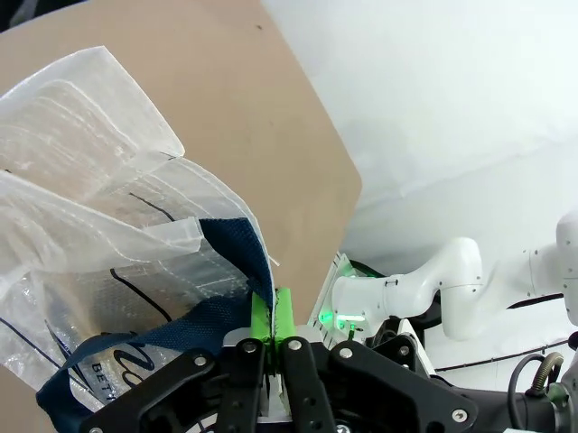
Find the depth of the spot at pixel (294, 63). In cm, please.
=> 65.5 cm
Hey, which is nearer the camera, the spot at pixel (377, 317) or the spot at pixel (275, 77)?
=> the spot at pixel (275, 77)
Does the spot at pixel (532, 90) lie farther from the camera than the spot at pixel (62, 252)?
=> yes
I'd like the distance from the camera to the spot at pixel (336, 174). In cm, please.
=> 70.1 cm
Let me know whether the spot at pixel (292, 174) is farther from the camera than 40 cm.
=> yes
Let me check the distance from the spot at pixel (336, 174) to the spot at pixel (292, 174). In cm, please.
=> 16.5 cm
